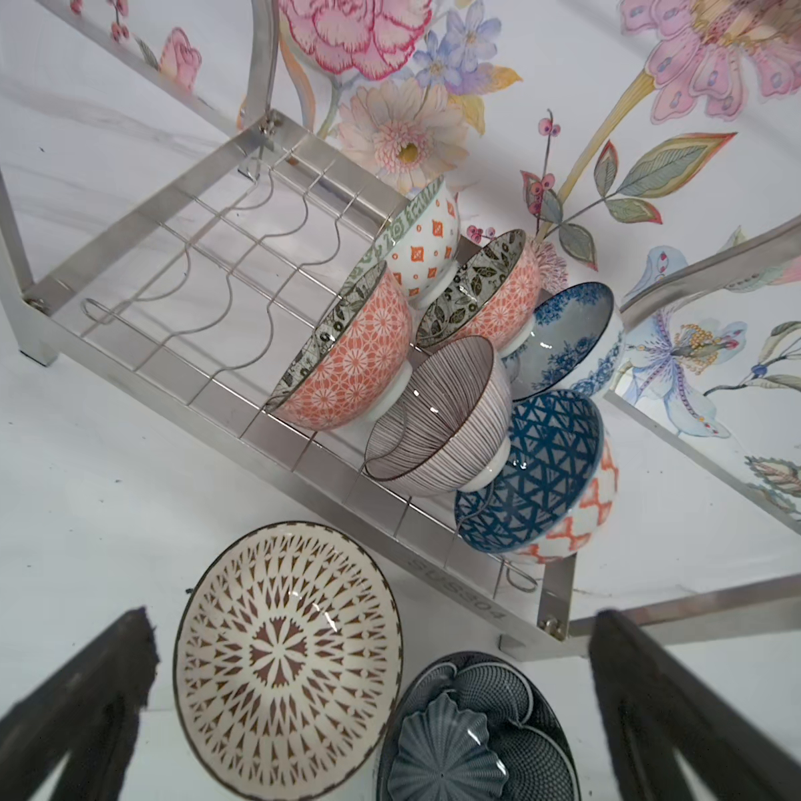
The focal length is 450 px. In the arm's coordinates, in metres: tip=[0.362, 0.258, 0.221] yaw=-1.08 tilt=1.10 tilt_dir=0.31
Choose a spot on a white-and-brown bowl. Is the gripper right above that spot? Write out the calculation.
White-and-brown bowl: pixel (290, 659)
Spot straight below the gripper: (245, 680)
Offset right in the picture ≈ 0.024 m
Offset up in the picture ≈ 0.011 m
Picture right, in the arm's axes = (cos(yaw), sin(yaw)) = (cos(-1.08), sin(-1.08)) = (0.471, -0.882)
Picture up, in the arm's axes = (-sin(yaw), cos(yaw)) = (0.882, 0.471)
Move = offset right × picture right + offset up × picture up = 0.024 × (0.471, -0.882) + 0.011 × (0.882, 0.471) = (0.021, -0.016) m
Target = tip + move = (0.362, 0.258) + (0.021, -0.016) = (0.383, 0.242) m
Length of the move = √(0.021² + (-0.016)²) = 0.026 m
Lined up (within 0.02 m)? 0.026 ≥ 0.02, so no
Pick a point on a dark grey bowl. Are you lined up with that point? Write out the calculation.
Dark grey bowl: pixel (480, 734)
Spot straight below the gripper: (245, 680)
Offset right in the picture ≈ 0.140 m
Offset up in the picture ≈ -0.024 m
Picture right, in the arm's axes = (cos(yaw), sin(yaw)) = (cos(-1.08), sin(-1.08)) = (0.471, -0.882)
Picture up, in the arm's axes = (-sin(yaw), cos(yaw)) = (0.882, 0.471)
Move = offset right × picture right + offset up × picture up = 0.140 × (0.471, -0.882) + (-0.024) × (0.882, 0.471) = (0.045, -0.135) m
Target = tip + move = (0.362, 0.258) + (0.045, -0.135) = (0.407, 0.123) m
Length of the move = √(0.045² + (-0.135)²) = 0.142 m
Lined up (within 0.02 m)? 0.142 ≥ 0.02, so no
